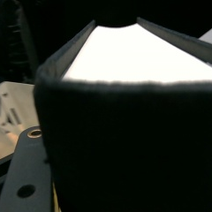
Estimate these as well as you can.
> When you look at this photo, can you tell me which of the two, the point at (65, 35) or the point at (19, 43), is positioned farther away from the camera that took it?
The point at (19, 43) is farther.
> Give the depth of the point at (13, 195) relative to the camera. (in centimetres)
Somewhere near 5.2 cm.
> What is the true 3D distance from the point at (19, 43) to the point at (65, 35) in centimetres?
About 58.8 cm, straight-line.
> Of the point at (36, 169) and the point at (3, 125), which is a longer way from the camera?
Looks like the point at (3, 125).
> Looking at this photo, is the point at (15, 111) or the point at (34, 52) farther from where the picture was taken?
That's the point at (34, 52).
> Next, the distance between the point at (3, 125) and the point at (13, 195). (in centimetres)
Looks like 37.4 cm.
